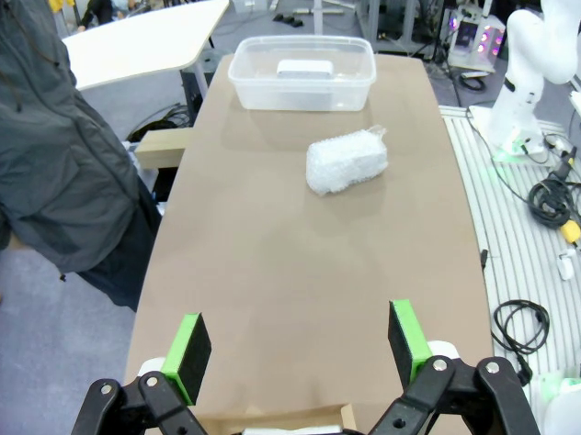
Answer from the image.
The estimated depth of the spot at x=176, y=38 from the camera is 104.2 cm.
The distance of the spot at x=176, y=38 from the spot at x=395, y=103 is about 81.7 cm.
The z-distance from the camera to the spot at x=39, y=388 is 119.8 cm.
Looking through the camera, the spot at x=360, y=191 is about 62.7 cm away.
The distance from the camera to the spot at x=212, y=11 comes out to 115.9 cm.
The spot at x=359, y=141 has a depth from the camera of 58.8 cm.
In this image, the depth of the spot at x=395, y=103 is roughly 76.4 cm.
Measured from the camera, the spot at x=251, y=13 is 306.5 cm away.
